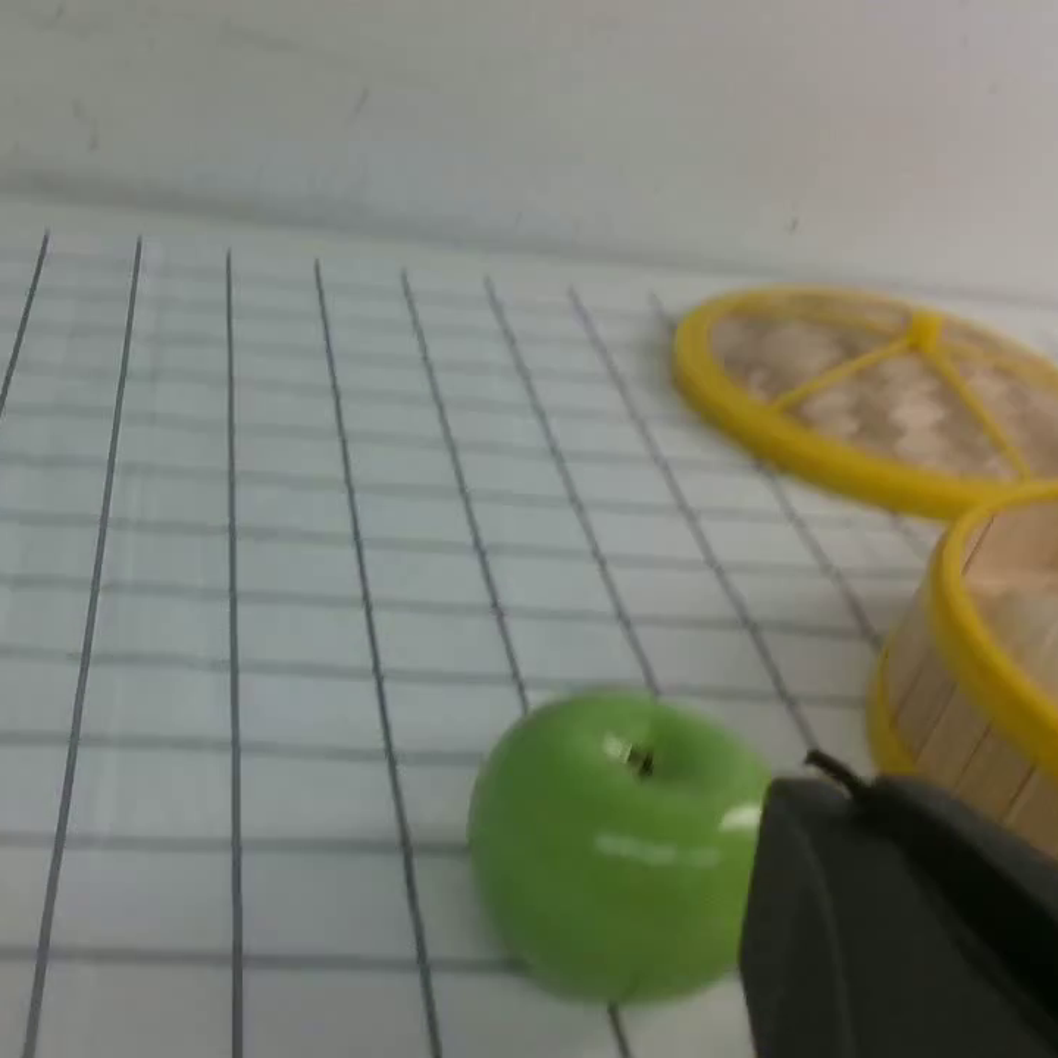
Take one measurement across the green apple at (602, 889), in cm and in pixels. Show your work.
Physical size ≈ 7.7 cm
Endpoints: (583, 998), (638, 690)
Size in the image = √((638 - 583)² + (998 - 690)²) = 313 px
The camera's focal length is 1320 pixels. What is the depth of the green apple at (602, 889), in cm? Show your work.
Depth = focal length × physical size / size in the image = 1320 × 7.7 / 313 = 32.5 cm
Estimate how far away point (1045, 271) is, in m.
0.80
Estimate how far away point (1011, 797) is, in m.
0.38
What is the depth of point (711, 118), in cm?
72.9
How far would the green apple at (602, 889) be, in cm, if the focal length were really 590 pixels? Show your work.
Depth = focal length × physical size / size in the image = 590 × 7.7 / 313 = 14.5 cm
